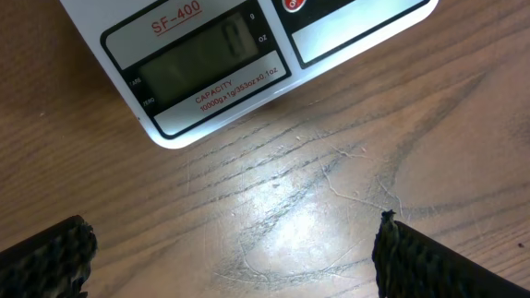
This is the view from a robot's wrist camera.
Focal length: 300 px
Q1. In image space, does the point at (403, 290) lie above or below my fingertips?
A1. Below.

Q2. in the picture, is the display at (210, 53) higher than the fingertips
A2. Yes.

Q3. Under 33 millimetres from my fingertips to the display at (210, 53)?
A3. No.

